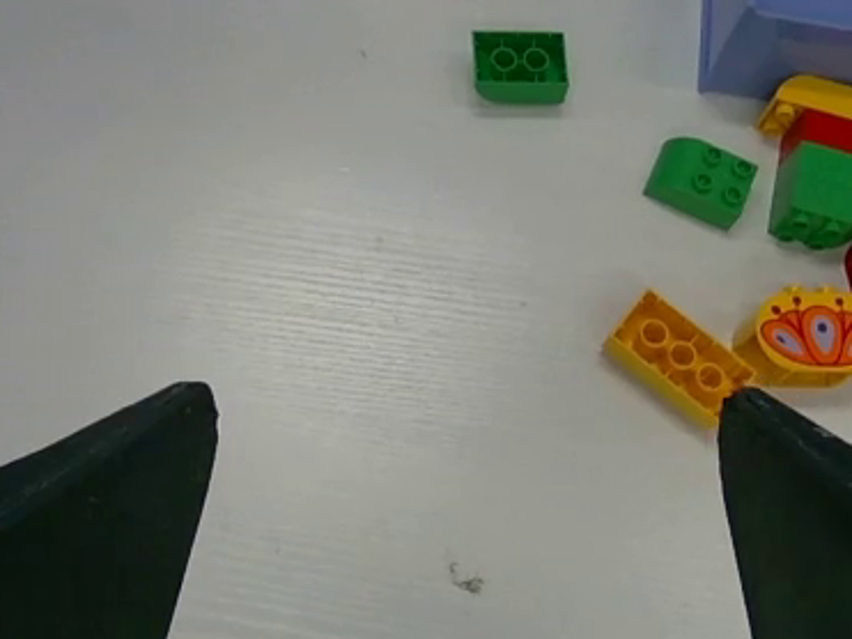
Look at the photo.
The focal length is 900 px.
Q1. Jaw opening for the green brick at (520, 65)?
A1. 1.9 in

Q2. What depth does the camera see the green brick at (520, 65) at?
A2. 17.6 in

Q3. How far from the yellow brick at (680, 355) is the green brick at (520, 65)?
A3. 6.4 in

